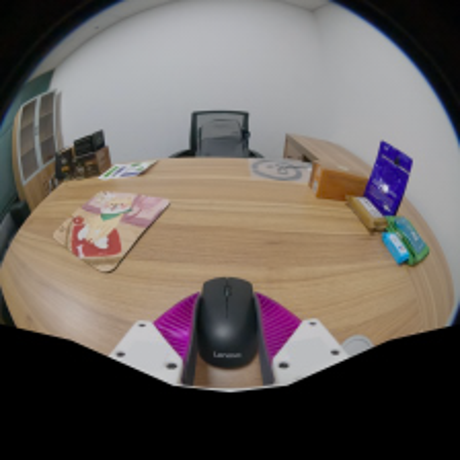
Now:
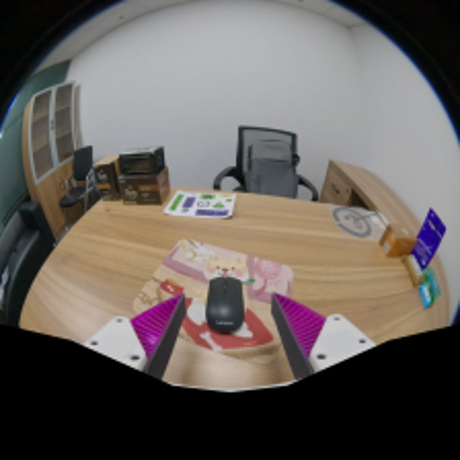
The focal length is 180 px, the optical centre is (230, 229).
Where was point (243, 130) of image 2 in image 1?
[196, 115]
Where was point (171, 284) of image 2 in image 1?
[78, 218]
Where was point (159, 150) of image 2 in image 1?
[98, 133]
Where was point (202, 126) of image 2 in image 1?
[165, 117]
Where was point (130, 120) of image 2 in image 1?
[103, 119]
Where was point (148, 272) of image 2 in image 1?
[70, 213]
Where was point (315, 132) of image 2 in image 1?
[275, 112]
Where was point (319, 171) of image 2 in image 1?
[283, 150]
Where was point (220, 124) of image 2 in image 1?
[182, 113]
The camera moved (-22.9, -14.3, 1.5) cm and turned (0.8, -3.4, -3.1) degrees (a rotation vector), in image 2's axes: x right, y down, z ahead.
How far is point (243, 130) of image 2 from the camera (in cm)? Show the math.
In image 1: (196, 115)
Lens distortion: too large to triangulate
Depth ≈ 112.4 cm
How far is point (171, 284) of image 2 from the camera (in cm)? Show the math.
In image 1: (78, 218)
Lens distortion: too large to triangulate
Depth ≈ 31.5 cm
